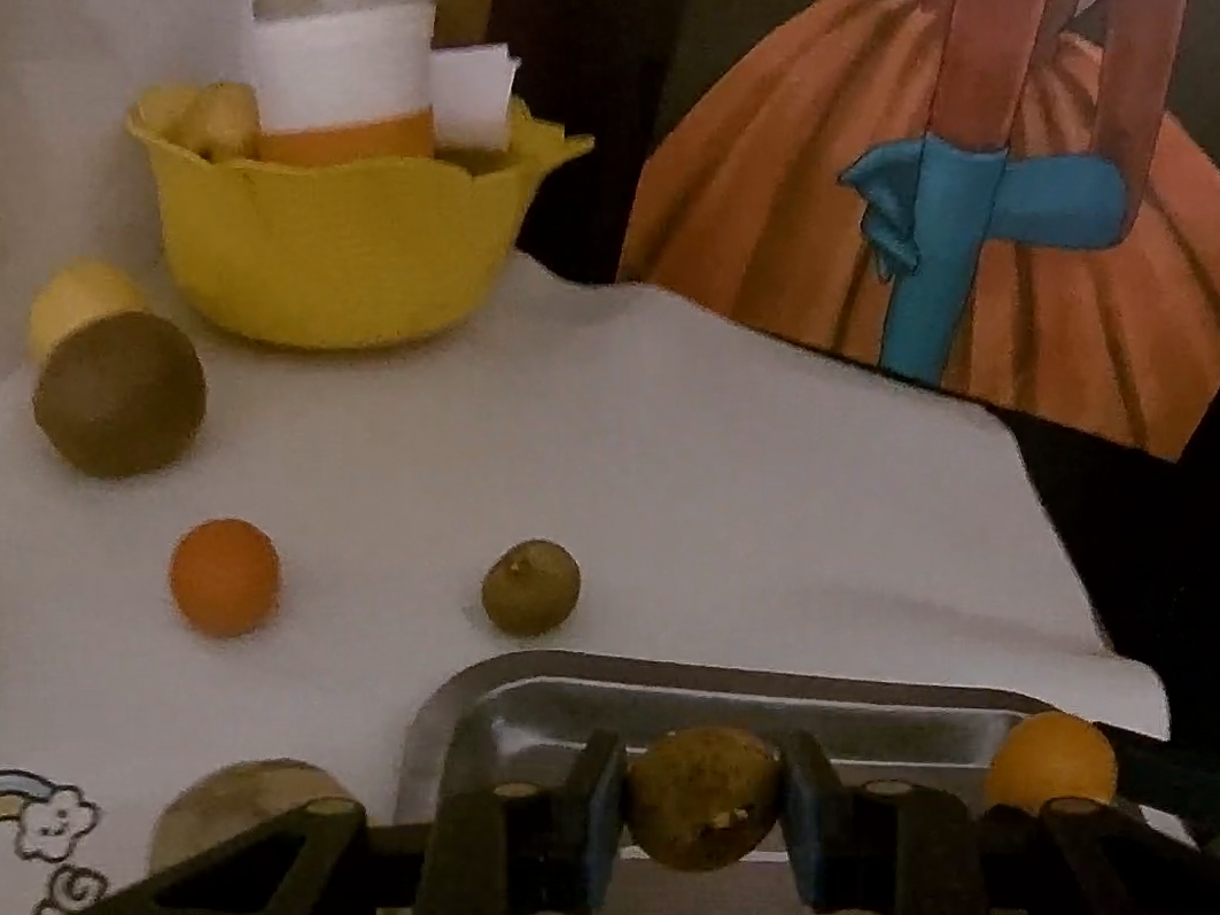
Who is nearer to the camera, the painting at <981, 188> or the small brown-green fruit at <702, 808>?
The small brown-green fruit
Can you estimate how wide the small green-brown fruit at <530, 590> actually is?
31 millimeters
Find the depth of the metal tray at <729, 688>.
231 millimeters
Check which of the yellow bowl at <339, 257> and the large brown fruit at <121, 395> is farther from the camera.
The yellow bowl
